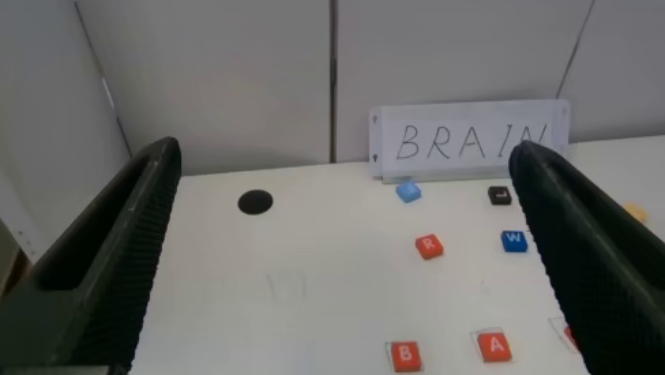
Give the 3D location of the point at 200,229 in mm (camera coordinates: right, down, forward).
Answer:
(-209, 67, 690)

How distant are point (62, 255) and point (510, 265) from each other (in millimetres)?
652

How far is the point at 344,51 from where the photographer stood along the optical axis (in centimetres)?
66.6

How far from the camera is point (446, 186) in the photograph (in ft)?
2.513

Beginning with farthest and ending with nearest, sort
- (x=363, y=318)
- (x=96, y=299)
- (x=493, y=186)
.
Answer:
(x=493, y=186) → (x=363, y=318) → (x=96, y=299)

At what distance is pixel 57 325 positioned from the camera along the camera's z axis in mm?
68

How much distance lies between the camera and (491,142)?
30.38 inches

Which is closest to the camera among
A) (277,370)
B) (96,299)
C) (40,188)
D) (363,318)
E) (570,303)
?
(96,299)

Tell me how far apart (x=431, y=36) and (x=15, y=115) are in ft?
1.822

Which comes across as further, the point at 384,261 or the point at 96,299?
the point at 384,261

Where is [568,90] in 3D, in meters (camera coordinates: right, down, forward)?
(0.418, -0.172, 0.791)

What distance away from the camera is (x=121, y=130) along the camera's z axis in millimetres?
719

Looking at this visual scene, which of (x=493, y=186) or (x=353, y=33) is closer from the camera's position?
(x=353, y=33)

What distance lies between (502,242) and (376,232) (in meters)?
0.187

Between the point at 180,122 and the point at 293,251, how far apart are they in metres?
0.288

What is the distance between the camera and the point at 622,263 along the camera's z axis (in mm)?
82

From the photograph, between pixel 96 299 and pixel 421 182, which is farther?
pixel 421 182

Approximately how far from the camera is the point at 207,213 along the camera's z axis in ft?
2.346

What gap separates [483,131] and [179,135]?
0.521 m

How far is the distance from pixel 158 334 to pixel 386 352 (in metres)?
0.289

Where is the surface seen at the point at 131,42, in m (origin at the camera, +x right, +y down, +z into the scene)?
(-0.292, -0.210, 0.614)

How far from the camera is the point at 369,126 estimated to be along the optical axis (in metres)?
0.753

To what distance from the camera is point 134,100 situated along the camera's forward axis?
2.223 ft
